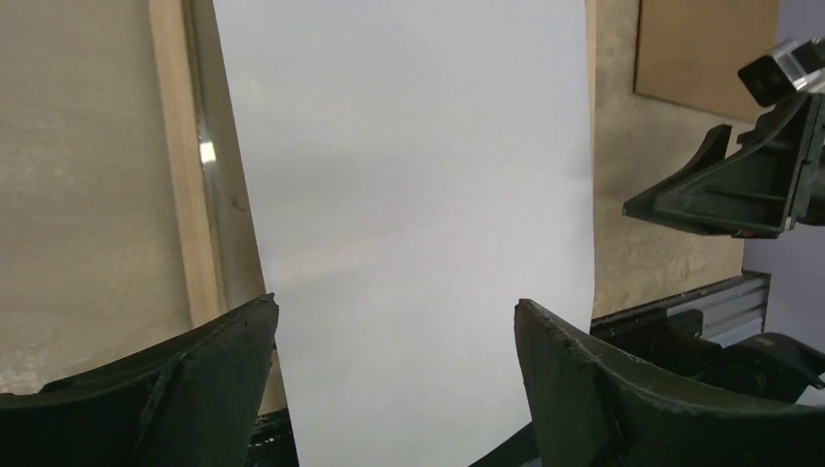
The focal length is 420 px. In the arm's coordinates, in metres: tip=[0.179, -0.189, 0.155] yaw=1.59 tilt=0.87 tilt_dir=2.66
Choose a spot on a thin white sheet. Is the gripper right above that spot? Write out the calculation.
Thin white sheet: pixel (411, 101)
Going straight down, the gripper lands at: (295, 253)
Gap right in the image: about 0.084 m
Gap up in the image: about 0.105 m
Image right, in the arm's axes = (cos(yaw), sin(yaw)) = (cos(1.59), sin(1.59)) = (-0.019, 1.000)
Image up, in the arm's axes = (-sin(yaw), cos(yaw)) = (-1.000, -0.019)
Move = gap right * image right + gap up * image up = 0.084 * (-0.019, 1.000) + 0.105 * (-1.000, -0.019) = (-0.107, 0.082) m
Target = tip + move = (0.179, -0.189) + (-0.107, 0.082) = (0.072, -0.107) m
Length of the move = sqrt((-0.107)^2 + 0.082^2) = 0.135 m
Lined up (within 0.02 m)? 0.135 >= 0.02, so no
